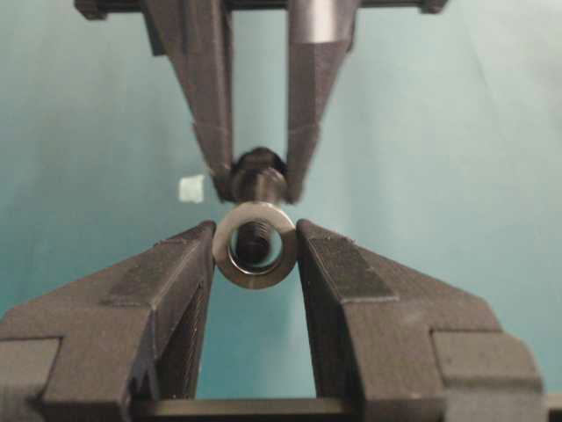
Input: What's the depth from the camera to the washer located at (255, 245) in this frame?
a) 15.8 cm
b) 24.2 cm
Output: a)
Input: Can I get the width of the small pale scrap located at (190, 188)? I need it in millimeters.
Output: 12 mm.
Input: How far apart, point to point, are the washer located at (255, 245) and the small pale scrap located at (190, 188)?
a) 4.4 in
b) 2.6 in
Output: a)
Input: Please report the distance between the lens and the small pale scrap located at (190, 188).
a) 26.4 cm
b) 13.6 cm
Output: a)
